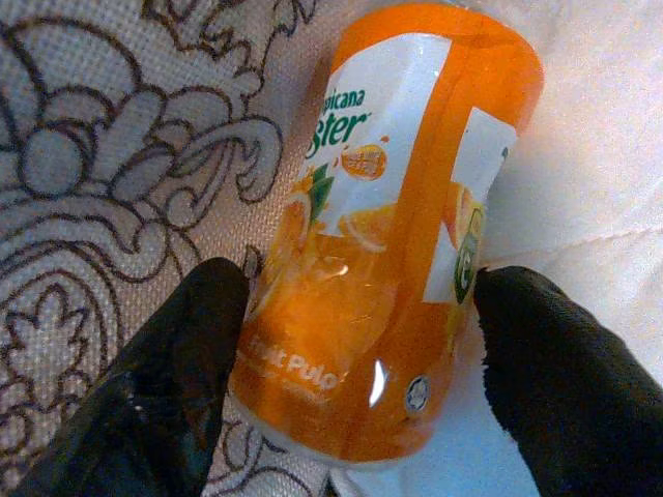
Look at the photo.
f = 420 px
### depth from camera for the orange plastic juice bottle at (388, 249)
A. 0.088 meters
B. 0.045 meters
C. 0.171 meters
A. 0.088 meters

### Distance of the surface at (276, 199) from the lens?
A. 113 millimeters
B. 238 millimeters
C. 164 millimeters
A. 113 millimeters

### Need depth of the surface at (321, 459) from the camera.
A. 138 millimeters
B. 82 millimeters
B. 82 millimeters

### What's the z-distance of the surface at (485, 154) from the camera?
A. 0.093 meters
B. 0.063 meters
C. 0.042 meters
A. 0.093 meters

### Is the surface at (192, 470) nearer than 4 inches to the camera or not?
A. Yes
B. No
A. Yes

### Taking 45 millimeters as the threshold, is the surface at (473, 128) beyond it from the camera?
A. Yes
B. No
A. Yes

